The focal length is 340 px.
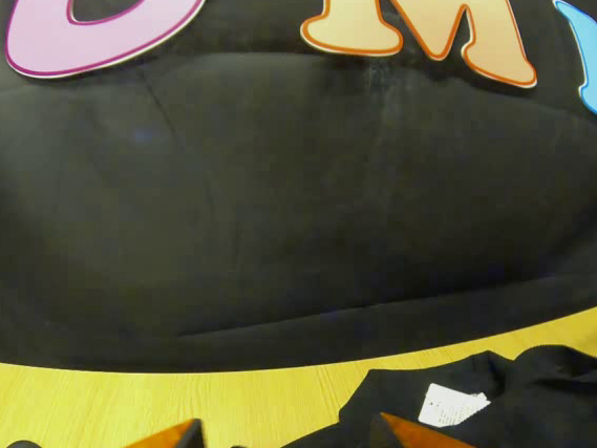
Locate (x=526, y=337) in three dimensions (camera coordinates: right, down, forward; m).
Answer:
(0.282, 0.144, 0.314)

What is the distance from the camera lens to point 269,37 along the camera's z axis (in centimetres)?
27.6

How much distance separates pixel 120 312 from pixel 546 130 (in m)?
0.637

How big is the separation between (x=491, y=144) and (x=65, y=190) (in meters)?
0.496

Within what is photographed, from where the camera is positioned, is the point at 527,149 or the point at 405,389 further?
the point at 527,149

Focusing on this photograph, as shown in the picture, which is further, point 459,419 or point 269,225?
point 269,225

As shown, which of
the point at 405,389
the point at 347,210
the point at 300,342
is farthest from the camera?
the point at 300,342

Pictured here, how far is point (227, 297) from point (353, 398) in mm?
200

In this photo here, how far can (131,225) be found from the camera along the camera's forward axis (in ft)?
1.048

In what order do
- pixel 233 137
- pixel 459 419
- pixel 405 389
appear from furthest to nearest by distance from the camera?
pixel 233 137 → pixel 405 389 → pixel 459 419

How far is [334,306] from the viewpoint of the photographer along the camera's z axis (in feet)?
1.349

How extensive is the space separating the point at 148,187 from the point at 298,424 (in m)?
0.284

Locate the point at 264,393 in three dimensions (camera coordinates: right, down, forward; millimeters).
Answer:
(-28, 164, 248)

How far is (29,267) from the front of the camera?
1.031ft

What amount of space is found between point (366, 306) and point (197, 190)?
0.272m

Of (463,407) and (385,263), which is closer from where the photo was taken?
(463,407)

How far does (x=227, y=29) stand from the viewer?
267mm

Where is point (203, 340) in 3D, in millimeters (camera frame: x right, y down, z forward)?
(-124, 168, 391)

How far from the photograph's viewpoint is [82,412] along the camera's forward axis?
200mm

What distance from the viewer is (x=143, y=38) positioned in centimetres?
25.6

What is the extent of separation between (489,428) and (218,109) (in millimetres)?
391

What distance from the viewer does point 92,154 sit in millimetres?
286

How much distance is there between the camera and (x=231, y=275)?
1.191 feet
